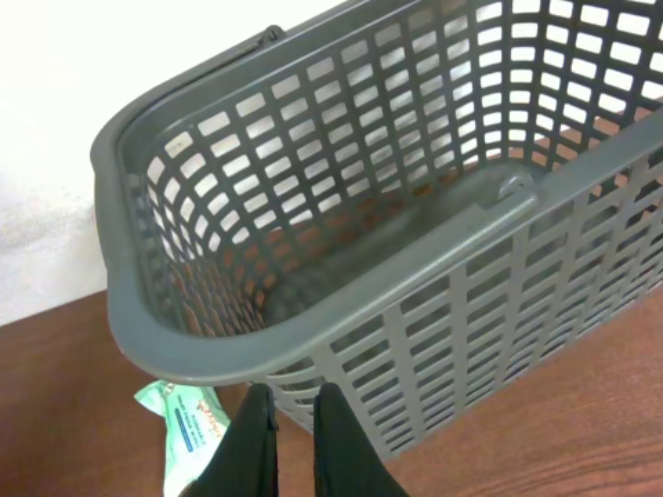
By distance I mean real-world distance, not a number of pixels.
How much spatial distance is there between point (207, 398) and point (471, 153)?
38.7 centimetres

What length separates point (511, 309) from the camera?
0.259 meters

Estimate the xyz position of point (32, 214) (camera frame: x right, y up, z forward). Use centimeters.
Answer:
(-37.7, 4.3, 54.7)

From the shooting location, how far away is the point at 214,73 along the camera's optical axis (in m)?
0.315

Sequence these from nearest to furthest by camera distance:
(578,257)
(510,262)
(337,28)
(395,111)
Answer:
1. (510,262)
2. (578,257)
3. (337,28)
4. (395,111)

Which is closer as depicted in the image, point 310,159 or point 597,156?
point 597,156

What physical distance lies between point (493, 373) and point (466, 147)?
297 mm

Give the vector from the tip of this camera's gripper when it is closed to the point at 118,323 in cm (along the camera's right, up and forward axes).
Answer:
(-8.5, 0.2, 9.1)

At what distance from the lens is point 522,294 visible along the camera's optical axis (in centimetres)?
25.3

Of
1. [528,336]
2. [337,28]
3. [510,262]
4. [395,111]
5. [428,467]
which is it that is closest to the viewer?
[510,262]

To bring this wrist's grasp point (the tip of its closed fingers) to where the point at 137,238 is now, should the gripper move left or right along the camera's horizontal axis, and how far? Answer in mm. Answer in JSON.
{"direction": "left", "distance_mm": 94}

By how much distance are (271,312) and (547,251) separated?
0.939ft

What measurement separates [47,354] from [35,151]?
0.912 feet

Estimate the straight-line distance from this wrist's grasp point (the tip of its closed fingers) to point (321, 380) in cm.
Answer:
11.7

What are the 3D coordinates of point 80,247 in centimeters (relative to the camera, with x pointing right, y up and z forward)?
(-34.2, 0.1, 59.6)

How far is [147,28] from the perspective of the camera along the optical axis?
1.407ft

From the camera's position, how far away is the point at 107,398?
1.691 ft

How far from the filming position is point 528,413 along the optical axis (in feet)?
1.264

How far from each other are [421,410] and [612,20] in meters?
0.337

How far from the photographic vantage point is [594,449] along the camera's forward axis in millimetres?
355

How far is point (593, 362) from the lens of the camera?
0.400m

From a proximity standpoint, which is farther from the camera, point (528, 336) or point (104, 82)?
point (104, 82)

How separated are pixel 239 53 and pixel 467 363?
26.1 centimetres

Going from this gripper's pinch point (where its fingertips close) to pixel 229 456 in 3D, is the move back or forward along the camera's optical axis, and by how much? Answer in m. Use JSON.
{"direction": "back", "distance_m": 0.031}

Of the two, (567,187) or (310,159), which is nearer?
(567,187)

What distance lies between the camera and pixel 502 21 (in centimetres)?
40.8

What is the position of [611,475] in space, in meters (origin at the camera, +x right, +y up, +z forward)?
(0.209, -0.170, 0.341)
